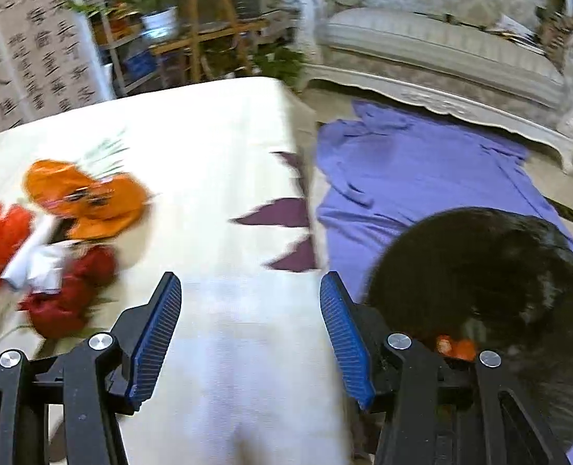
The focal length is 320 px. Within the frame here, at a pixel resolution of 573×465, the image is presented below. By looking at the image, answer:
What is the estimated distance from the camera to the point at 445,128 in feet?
4.50

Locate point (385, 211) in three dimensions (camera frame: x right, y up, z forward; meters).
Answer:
(0.338, 0.065, 1.058)

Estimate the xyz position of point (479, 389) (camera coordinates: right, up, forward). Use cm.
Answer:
(4.8, -3.9, 6.2)

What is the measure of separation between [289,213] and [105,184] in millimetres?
125

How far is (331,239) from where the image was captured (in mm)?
1002

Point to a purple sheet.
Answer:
(407, 176)

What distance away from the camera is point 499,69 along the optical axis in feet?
3.48

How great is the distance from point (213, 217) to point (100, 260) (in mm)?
80

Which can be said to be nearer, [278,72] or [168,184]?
[168,184]

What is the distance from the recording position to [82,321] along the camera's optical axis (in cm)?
15.5

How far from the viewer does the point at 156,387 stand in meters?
0.14

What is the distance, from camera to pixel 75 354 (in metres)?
0.07

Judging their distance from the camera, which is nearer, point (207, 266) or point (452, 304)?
point (207, 266)

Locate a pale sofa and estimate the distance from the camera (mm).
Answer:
[449,35], 1132 mm

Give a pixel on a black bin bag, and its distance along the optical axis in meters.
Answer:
(491, 306), 0.339 meters

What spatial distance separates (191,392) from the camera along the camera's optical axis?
0.447 feet

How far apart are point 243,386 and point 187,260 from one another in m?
0.09

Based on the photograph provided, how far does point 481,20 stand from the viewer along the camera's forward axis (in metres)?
1.33

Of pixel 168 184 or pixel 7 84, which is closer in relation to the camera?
pixel 168 184
